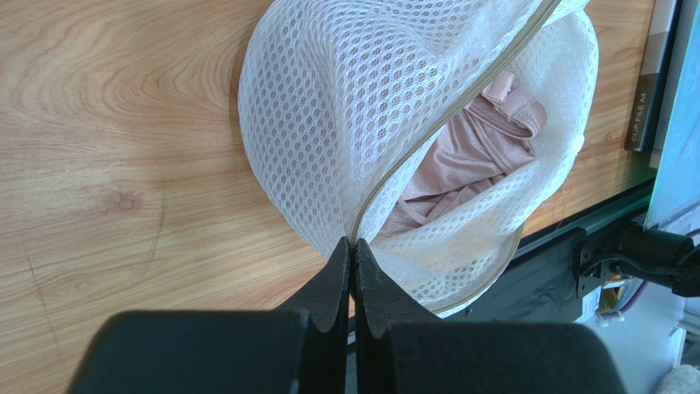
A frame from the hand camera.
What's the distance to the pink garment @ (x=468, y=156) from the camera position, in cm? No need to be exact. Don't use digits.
Twenty-one centimetres

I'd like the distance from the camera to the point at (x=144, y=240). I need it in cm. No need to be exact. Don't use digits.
Eighteen centimetres

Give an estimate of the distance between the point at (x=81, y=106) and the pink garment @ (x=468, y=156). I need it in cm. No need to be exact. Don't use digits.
Twenty centimetres

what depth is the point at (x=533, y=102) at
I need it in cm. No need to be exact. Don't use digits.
Twenty centimetres

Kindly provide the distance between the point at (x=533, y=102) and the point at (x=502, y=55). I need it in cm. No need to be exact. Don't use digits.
Nine centimetres

